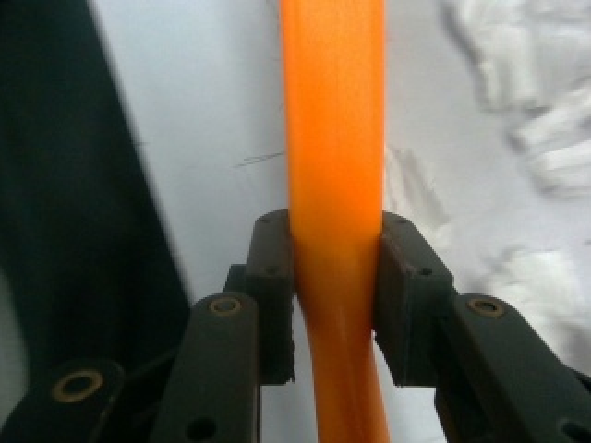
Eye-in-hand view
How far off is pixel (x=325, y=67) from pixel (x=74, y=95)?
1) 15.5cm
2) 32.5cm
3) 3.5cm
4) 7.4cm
1
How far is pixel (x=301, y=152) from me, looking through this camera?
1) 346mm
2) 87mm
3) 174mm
2
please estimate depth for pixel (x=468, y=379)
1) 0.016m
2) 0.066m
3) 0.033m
2
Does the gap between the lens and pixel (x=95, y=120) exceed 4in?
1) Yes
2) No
1
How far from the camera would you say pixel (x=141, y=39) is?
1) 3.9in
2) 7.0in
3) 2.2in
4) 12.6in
2
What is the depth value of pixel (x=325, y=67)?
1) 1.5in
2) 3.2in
2
